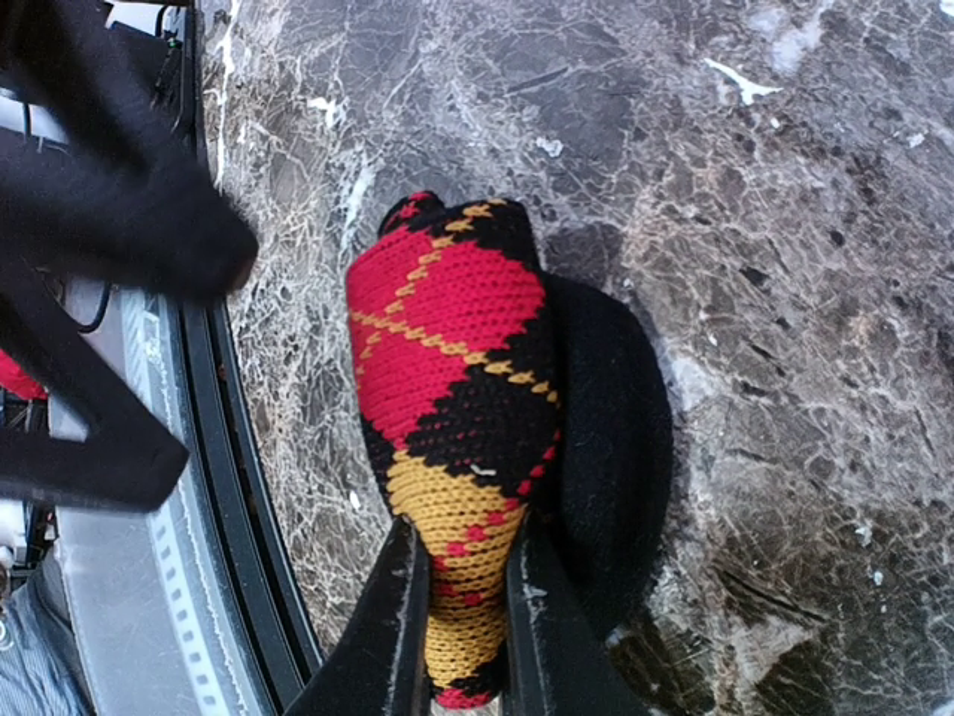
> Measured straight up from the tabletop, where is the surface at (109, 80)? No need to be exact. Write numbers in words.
nine centimetres
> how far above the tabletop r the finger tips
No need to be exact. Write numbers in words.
three centimetres
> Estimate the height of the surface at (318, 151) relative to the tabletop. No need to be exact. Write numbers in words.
zero centimetres
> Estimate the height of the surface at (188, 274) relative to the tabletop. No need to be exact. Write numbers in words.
eight centimetres
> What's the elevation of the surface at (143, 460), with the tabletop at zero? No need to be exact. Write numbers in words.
seven centimetres
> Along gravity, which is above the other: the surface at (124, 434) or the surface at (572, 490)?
the surface at (124, 434)
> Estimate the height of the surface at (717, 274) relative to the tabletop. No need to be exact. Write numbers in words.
zero centimetres
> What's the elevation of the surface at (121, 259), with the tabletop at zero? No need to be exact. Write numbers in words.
eight centimetres
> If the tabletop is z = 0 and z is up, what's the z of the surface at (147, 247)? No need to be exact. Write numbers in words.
eight centimetres
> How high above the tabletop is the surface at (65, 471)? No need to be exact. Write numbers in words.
eight centimetres
